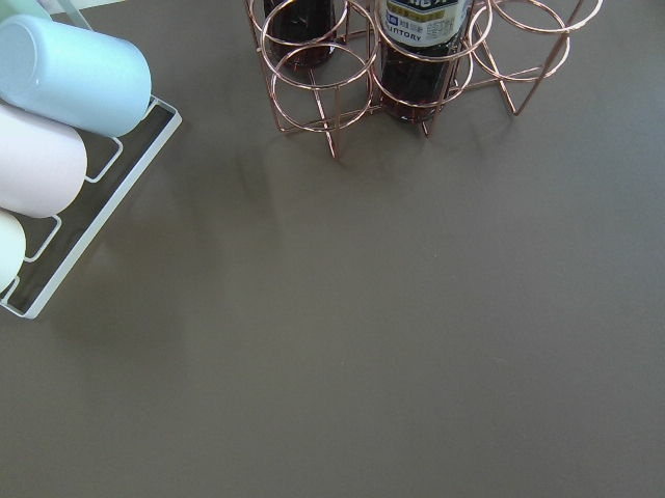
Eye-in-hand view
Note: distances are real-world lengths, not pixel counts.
point (379,35) to point (141,98) straight line: 18.4 cm
point (631,259) distance to camera: 41.6 cm
point (610,121)/point (30,63) closer to camera: point (30,63)
point (141,98) distance from viewpoint: 36.2 cm
real distance point (238,475) to point (631,259): 37.2 cm
